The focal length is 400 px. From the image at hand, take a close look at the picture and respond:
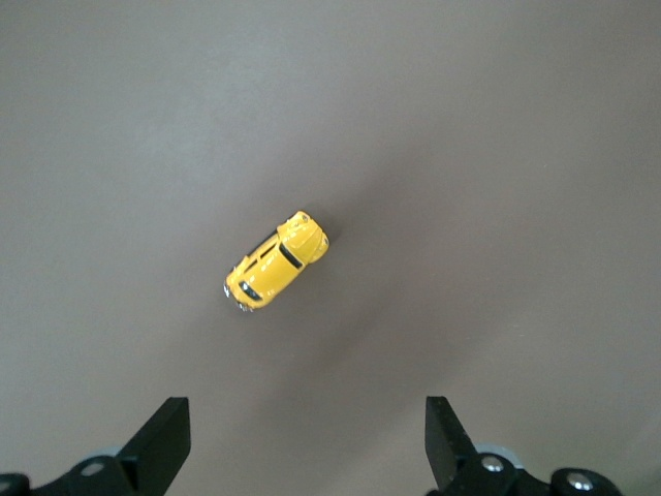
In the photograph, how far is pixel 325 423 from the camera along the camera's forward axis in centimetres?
44.7

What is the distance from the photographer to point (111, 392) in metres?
0.40

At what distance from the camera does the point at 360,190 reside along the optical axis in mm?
394

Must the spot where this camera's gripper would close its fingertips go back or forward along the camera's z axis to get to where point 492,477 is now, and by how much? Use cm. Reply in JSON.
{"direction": "back", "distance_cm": 6.6}

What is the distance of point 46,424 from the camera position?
1.289 feet

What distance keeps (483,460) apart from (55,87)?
0.40 m

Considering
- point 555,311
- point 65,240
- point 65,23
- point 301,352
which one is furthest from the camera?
point 555,311

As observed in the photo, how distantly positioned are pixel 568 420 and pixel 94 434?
555 mm

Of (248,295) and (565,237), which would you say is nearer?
(248,295)

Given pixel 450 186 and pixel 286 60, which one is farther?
pixel 450 186

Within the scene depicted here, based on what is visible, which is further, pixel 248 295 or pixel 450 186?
pixel 450 186

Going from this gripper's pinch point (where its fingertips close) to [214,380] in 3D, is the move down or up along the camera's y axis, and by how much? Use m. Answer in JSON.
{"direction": "down", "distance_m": 0.071}

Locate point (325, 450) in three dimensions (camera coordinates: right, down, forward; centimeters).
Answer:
(-0.9, 22.6, 45.5)

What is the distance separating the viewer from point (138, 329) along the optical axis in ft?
1.27

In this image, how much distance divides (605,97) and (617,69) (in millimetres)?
28

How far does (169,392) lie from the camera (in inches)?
16.04

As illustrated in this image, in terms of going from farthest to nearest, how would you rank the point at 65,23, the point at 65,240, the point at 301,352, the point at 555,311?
the point at 555,311
the point at 301,352
the point at 65,240
the point at 65,23

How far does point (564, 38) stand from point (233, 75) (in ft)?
1.06

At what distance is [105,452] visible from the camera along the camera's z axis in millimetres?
411

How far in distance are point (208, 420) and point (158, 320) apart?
12.2 centimetres

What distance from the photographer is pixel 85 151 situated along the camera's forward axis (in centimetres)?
34.4

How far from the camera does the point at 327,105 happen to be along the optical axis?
0.37 m

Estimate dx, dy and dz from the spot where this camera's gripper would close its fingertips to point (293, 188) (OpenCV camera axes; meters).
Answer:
(-0.028, -0.123, 0.219)

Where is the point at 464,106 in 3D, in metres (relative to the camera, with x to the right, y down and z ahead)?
(0.128, -0.143, 0.392)

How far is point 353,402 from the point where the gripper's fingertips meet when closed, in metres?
0.30

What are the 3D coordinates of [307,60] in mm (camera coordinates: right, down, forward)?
(-24, -172, 358)

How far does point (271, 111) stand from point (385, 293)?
0.21m
